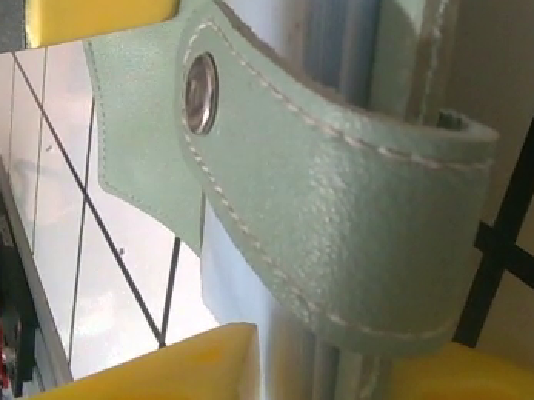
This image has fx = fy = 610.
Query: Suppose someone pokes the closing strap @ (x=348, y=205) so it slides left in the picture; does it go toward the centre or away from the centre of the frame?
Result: Toward the centre.
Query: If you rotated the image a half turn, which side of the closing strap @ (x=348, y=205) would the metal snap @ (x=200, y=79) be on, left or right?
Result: Right.
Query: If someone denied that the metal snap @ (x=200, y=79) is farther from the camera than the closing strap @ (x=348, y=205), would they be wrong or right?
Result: Wrong.
